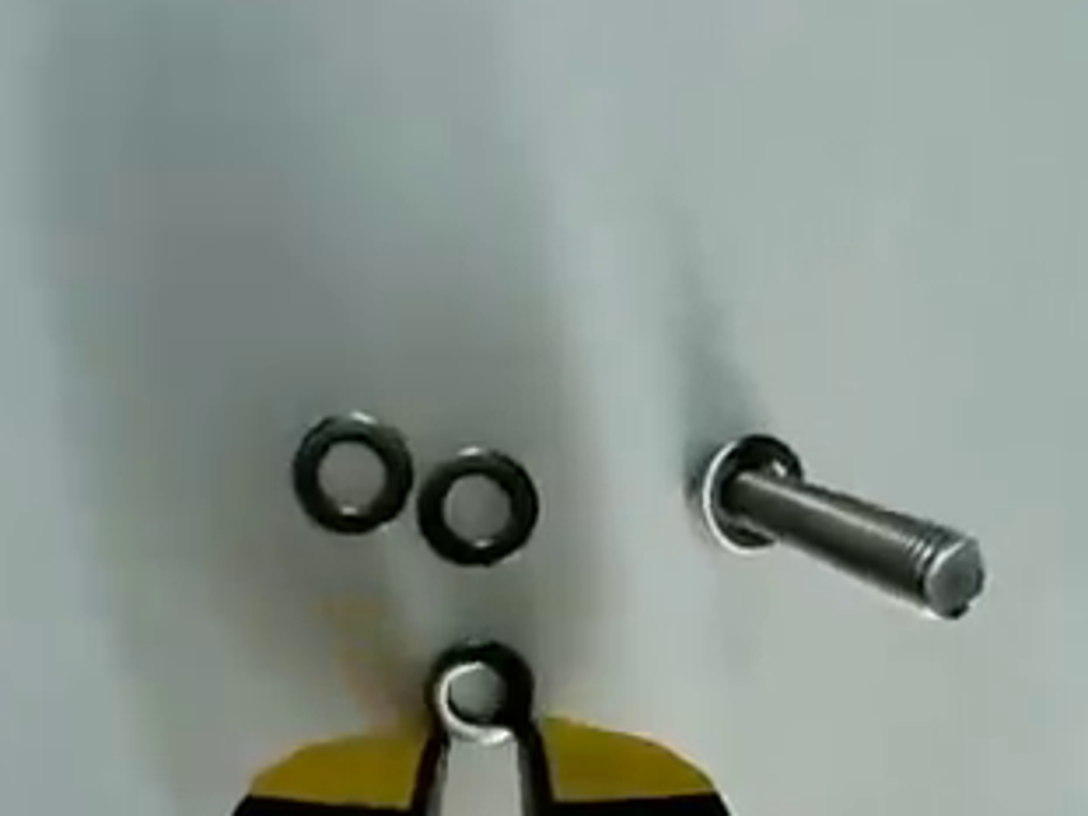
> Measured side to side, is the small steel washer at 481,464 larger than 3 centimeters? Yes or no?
no
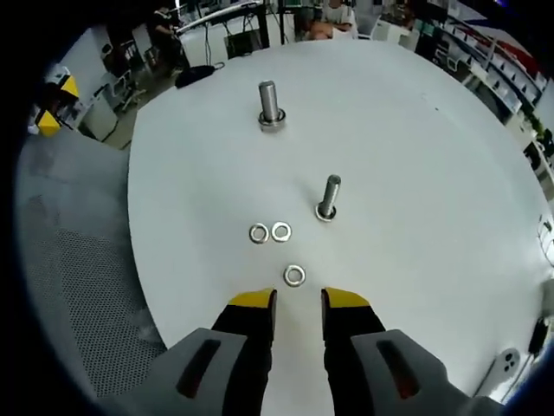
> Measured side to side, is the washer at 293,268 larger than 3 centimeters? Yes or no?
no
